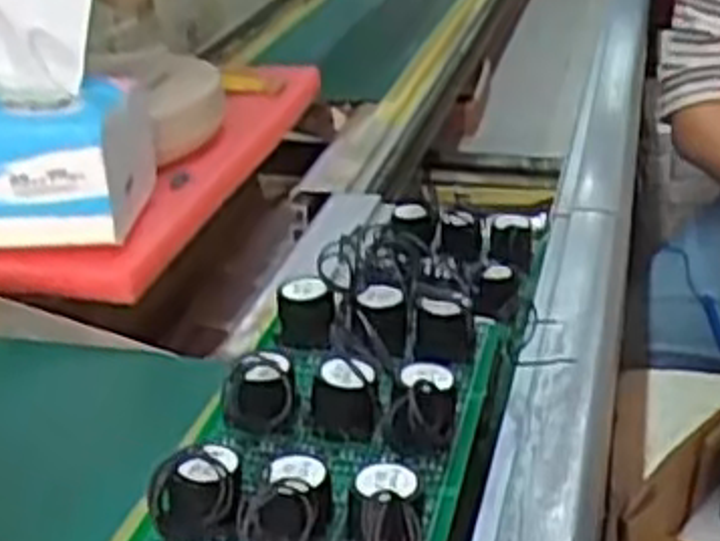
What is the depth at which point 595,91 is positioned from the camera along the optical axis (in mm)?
883

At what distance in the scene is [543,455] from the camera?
1.681ft

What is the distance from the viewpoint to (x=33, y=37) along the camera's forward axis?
0.633 metres

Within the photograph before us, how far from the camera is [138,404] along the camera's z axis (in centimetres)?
58.0

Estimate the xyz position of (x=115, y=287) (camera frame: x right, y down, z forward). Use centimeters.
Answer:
(-12.8, 0.9, 63.3)

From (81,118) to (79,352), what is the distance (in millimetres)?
120

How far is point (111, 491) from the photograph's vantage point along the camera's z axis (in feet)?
1.895

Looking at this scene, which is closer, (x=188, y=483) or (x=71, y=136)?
(x=188, y=483)

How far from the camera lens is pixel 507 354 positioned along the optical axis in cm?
57.5

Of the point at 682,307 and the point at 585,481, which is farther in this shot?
the point at 682,307

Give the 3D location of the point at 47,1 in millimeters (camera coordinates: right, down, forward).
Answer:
(-161, -140, 622)

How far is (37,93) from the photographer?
655 mm

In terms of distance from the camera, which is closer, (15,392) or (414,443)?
(414,443)

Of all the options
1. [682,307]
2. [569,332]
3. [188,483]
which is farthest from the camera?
[682,307]

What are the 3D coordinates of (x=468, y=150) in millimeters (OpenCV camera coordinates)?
(97, -106, 1036)

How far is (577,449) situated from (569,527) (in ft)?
0.187

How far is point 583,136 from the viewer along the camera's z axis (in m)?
0.905

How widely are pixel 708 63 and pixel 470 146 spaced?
0.738 ft

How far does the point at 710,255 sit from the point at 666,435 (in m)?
0.205

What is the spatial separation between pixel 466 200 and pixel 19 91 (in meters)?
0.398

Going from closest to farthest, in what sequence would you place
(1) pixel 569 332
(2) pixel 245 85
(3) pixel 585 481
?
1. (3) pixel 585 481
2. (1) pixel 569 332
3. (2) pixel 245 85

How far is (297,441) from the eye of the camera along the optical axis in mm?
466

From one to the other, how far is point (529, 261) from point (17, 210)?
284 mm
